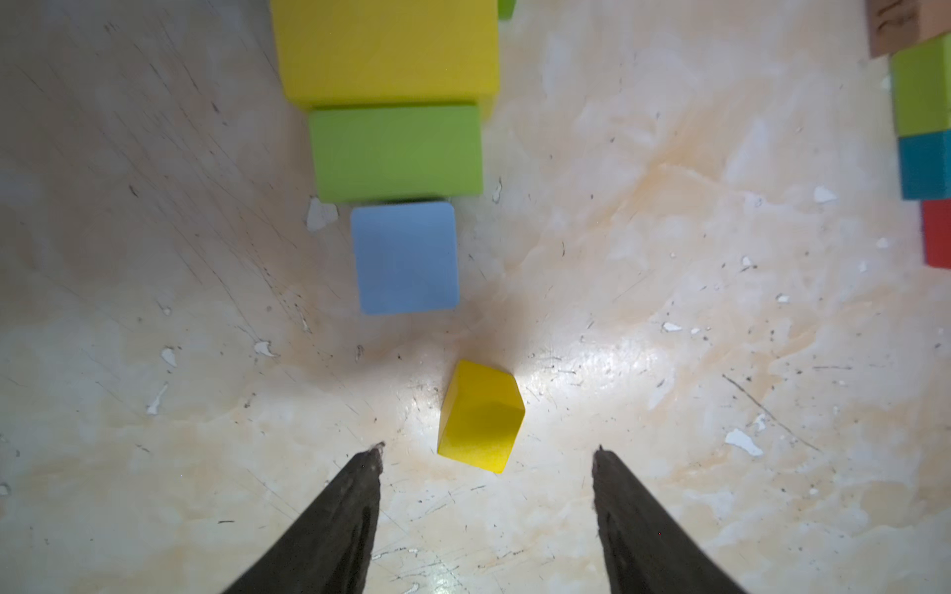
width (the light blue cube @ x=407, y=258) (centimetres): 3.0
length (the green bar @ x=397, y=154) (centimetres): 4.9
the light blue cube @ x=407, y=258 distance from the small yellow cube @ x=481, y=417 (centimetres): 5.6
true distance the green bar @ x=397, y=154 to the yellow bar @ x=385, y=48 (centimetres): 2.5
